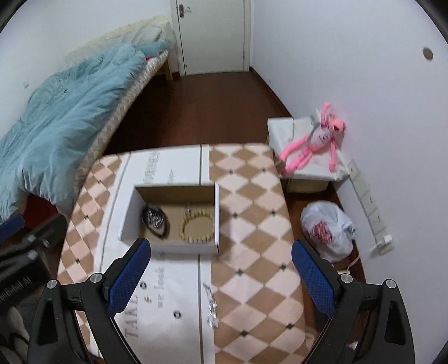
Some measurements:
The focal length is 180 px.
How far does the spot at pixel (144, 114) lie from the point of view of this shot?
1.497 m
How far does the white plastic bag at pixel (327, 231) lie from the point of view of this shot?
0.602 m
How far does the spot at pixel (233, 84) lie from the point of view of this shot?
1.822 m
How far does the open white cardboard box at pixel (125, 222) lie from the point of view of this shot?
0.300 m
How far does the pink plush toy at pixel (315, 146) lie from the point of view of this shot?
0.801 m
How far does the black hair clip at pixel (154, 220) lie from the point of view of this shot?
0.361 m
